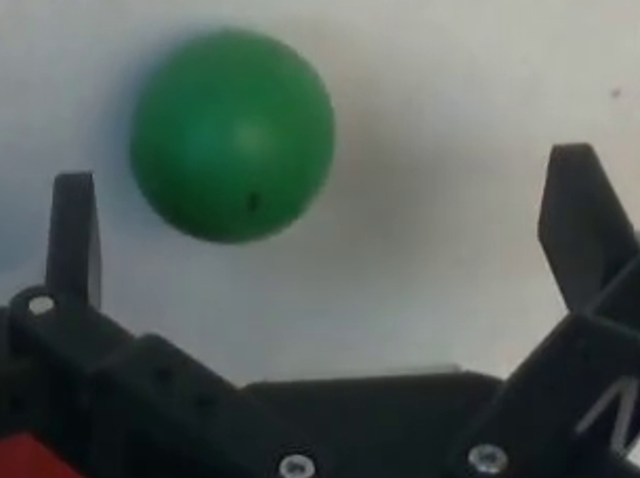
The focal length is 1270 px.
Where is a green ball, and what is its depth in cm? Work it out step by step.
Position in the image: (231, 133)
Endpoints: (231, 28), (231, 242)
Span in pixels = 242 − 28 = 214 px
Physical span ≈ 4.5 cm
Depth = focal length × physical span / span in pixels = 1270 × 4.5 / 214 = 26.7 cm
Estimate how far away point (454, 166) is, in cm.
30.0
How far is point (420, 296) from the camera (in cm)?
32.4
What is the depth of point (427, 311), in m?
0.33
